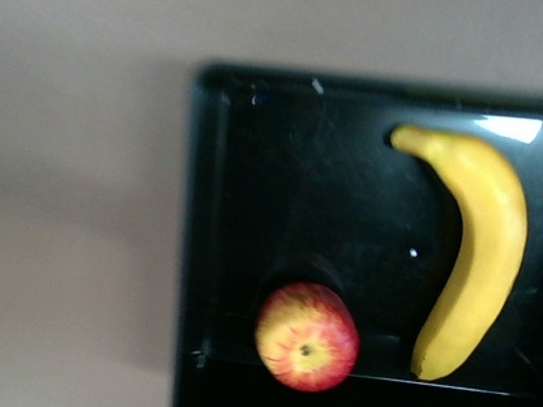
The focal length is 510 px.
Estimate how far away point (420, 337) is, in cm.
38.4
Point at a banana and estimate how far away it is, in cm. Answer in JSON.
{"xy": [484, 185], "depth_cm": 32.6}
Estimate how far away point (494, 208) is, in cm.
32.8
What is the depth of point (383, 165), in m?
0.361
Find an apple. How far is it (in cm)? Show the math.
Pixel: (304, 329)
Opposite edges: (281, 287), (331, 387)
Span in pixels = sqrt((331 - 281)^2 + (387 - 287)^2) = 112 px
Actual span ≈ 7.9 cm
Distance = focal length * actual span / span in pixels = 510 * 7.9 / 112 = 36.0 cm
